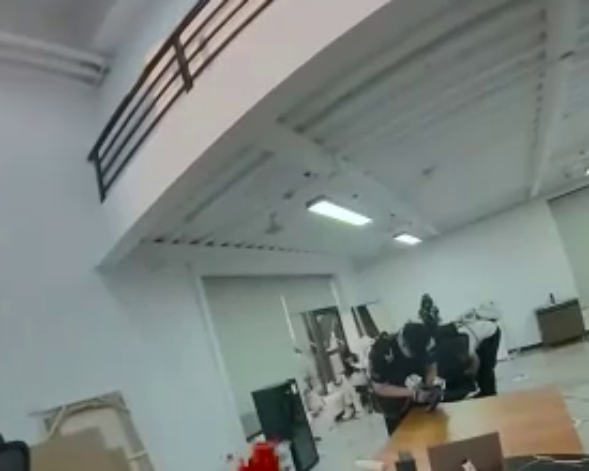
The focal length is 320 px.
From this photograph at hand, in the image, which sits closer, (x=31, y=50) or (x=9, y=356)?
(x=9, y=356)

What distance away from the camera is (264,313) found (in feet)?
15.591

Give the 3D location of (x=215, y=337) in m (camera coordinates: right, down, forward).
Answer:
(-0.952, 1.210, 3.676)

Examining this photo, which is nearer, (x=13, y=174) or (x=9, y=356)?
(x=9, y=356)

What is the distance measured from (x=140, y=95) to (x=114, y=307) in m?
2.083

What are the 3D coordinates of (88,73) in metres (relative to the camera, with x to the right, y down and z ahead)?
(-2.506, -2.199, 3.625)

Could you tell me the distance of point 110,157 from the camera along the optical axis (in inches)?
124.34

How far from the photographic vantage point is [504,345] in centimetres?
548.4

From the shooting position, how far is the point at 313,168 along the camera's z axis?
2.819m

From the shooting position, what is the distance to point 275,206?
372.2 centimetres

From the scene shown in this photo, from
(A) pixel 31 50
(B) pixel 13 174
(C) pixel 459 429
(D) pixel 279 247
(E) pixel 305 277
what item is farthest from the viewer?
(E) pixel 305 277

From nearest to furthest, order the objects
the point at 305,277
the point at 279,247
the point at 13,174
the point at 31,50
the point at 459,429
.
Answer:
the point at 459,429 → the point at 13,174 → the point at 31,50 → the point at 279,247 → the point at 305,277

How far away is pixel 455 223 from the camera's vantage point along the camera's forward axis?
6.186 m

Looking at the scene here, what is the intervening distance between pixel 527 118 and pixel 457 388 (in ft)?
9.995

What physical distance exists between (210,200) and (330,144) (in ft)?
3.983

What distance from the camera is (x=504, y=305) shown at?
5584 millimetres

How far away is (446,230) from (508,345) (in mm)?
2525

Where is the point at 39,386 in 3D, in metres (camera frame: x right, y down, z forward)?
(-2.126, 1.161, 1.995)

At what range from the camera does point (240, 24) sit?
2.133 m

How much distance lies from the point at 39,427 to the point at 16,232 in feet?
5.876

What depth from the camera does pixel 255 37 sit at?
1773 mm

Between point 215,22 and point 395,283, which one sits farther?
point 395,283

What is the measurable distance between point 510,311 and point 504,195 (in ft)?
6.920
